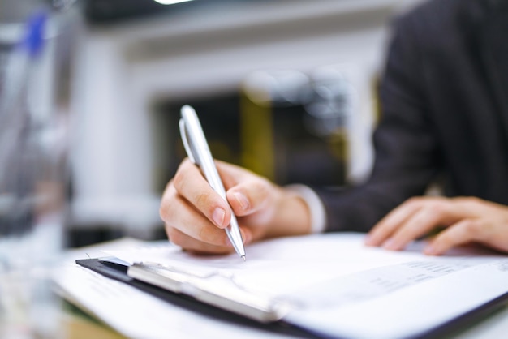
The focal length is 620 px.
[request] Of the white shirt cuff and the pen clip, which one is farther from the camera? Format: JSON
[reply] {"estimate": "white shirt cuff"}
[request] Would you mind estimating how wide the silver pen is? In metres, please. Format: JSON
[reply] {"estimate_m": 0.009}
[request] How wide does the pen clip measure? In metres, please. Format: JSON
[reply] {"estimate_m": 0.004}
[request] Along whichever side is longest, how long is the silver pen? In metres, please. Format: JSON
[reply] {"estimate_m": 0.123}
[request] Give me the longest visible dimension of the pen clip. In metres, please. Format: JSON
[reply] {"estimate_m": 0.036}
[request] Depth reading at the silver pen? In metres, please. Format: JSON
[reply] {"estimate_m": 0.448}
